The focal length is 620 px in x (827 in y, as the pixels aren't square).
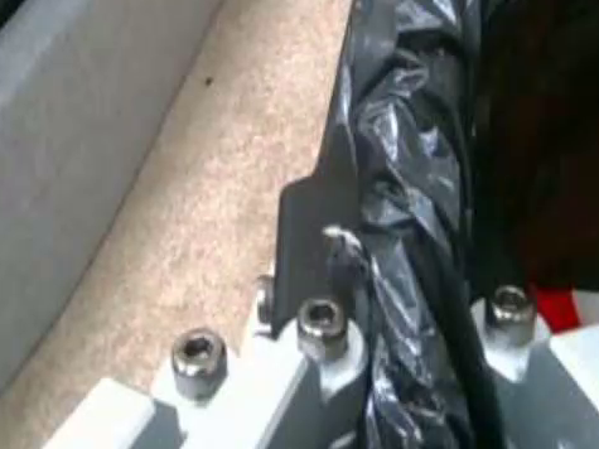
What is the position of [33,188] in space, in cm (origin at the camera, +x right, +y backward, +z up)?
(-19.8, -45.4, 2.0)

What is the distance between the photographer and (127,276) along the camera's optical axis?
1.658 ft

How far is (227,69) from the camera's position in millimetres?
628

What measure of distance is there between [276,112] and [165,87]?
0.388 feet

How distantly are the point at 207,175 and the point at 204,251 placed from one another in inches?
2.68

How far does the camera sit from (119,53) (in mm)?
525

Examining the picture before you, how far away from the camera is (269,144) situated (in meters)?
0.55

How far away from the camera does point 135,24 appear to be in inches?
21.42

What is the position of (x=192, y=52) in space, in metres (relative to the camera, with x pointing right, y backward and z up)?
(-0.114, -0.645, 0.138)

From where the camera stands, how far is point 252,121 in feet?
1.88

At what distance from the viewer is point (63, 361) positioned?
0.47 metres

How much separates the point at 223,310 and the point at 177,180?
0.420 feet

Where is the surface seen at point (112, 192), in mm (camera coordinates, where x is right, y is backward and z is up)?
(-164, -538, 21)

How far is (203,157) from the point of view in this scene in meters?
0.56

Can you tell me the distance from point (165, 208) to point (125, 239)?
39 millimetres

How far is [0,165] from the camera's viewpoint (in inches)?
16.71
